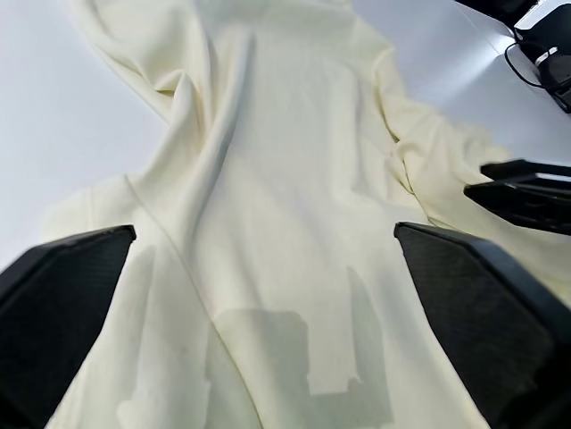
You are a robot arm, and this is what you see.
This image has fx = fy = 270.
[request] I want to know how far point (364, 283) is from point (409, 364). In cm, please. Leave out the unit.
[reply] 5.1
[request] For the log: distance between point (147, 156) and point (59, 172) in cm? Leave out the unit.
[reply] 4.1
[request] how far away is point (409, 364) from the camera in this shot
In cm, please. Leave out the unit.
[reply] 15.6
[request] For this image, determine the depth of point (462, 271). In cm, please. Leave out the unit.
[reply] 6.5
